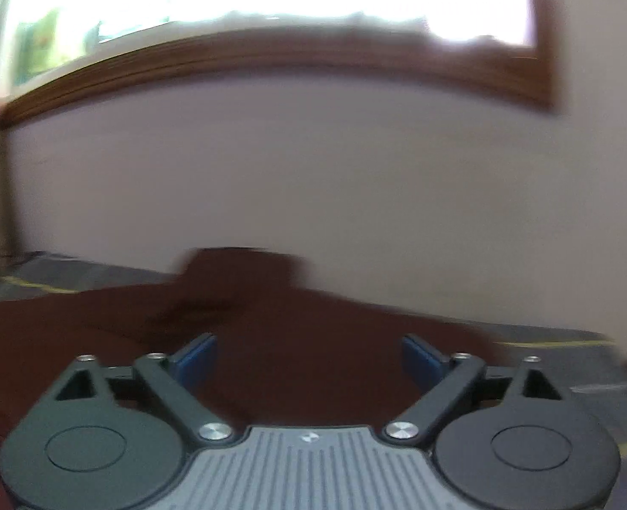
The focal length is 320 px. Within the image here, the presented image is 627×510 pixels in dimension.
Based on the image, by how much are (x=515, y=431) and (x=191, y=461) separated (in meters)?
0.063

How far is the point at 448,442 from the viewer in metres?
0.049

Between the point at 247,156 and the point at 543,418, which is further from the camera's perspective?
the point at 247,156

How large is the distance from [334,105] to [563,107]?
0.377 m

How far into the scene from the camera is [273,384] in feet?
0.874

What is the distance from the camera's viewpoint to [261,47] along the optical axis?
1.316ft

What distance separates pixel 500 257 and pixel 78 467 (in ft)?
1.834

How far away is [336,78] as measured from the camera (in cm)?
41.2

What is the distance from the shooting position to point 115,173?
504 mm

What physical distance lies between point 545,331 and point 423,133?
15.14 inches

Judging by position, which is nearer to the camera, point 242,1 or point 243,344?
point 243,344

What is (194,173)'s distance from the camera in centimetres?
48.9

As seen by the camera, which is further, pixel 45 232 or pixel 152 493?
pixel 45 232

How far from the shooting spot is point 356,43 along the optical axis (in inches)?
15.17

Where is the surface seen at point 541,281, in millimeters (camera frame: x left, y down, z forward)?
(-408, 43, 466)

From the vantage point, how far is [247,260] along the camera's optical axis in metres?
0.438

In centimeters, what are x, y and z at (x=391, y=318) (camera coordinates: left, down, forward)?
(-8.5, 6.8, 33.3)
